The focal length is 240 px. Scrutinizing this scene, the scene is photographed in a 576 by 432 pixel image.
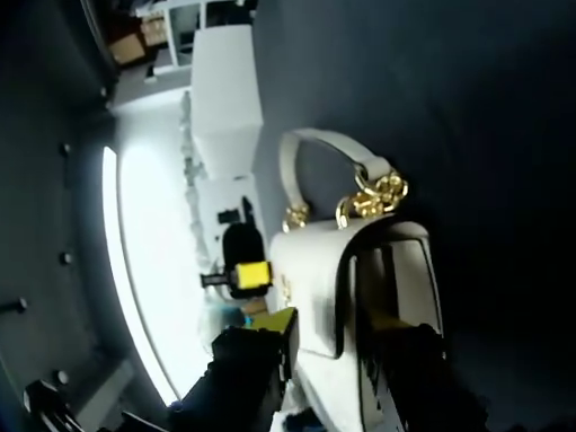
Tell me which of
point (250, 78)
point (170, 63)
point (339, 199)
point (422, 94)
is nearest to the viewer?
point (422, 94)

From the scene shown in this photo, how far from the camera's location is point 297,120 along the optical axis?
250mm

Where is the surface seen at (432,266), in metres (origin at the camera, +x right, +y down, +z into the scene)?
(0.062, 0.022, 0.088)

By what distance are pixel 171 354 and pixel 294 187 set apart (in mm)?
3159

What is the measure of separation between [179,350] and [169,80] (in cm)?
352.9

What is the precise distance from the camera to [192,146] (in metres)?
2.013

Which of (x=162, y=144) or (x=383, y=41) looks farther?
(x=162, y=144)

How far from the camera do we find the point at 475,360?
70mm

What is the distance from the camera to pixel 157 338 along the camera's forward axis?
2.403m

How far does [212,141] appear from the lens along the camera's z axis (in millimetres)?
461

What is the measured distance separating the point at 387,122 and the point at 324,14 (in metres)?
0.124

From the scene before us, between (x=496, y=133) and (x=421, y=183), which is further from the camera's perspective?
(x=421, y=183)

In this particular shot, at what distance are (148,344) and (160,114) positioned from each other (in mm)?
2939

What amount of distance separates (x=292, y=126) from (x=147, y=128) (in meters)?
3.241

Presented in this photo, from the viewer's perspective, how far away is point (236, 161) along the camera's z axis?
63.1 cm

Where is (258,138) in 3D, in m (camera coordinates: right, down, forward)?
(-0.070, -0.174, 0.518)

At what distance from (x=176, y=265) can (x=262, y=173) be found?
8.136 ft

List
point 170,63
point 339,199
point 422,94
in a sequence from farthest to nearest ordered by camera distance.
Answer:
point 170,63
point 339,199
point 422,94

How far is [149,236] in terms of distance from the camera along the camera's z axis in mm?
2555

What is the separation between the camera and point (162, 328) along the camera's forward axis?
2.436 m

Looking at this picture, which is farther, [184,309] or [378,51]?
[184,309]

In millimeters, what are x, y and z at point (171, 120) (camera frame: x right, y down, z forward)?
(-1563, -1224, 2696)

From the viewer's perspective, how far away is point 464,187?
2.86 inches
